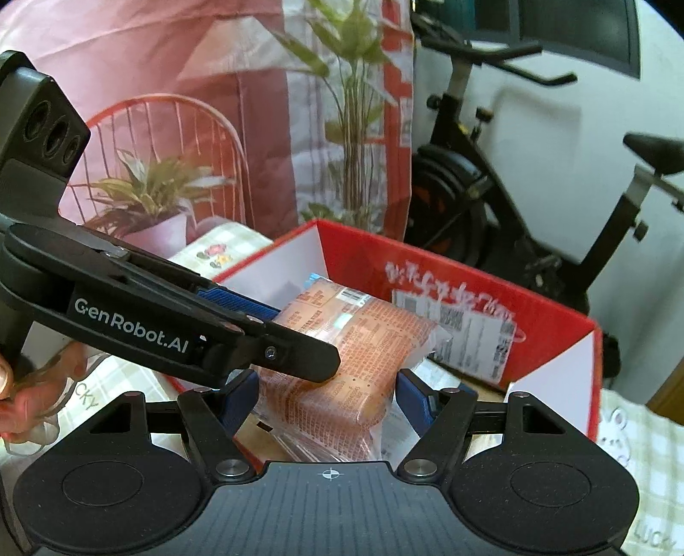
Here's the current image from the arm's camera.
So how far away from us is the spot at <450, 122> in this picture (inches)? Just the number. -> 31.5
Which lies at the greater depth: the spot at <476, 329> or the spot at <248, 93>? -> spot at <248, 93>
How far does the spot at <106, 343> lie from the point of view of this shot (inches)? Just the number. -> 2.9
